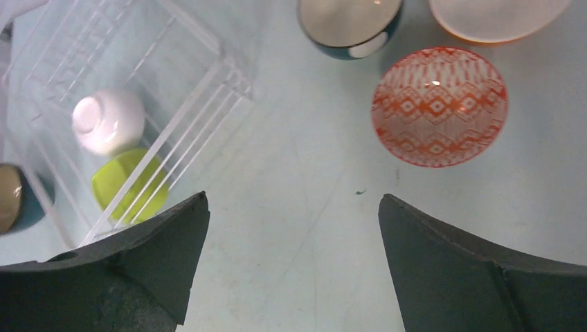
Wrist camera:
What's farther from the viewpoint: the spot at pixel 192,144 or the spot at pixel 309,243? The spot at pixel 192,144.
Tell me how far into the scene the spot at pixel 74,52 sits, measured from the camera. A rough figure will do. 23 inches.
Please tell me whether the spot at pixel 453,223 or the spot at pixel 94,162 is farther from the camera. The spot at pixel 94,162.
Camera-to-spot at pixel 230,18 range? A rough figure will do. 18 inches.
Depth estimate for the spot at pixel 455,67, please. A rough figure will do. 11 inches.
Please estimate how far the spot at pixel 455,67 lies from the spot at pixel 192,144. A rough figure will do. 14 inches.
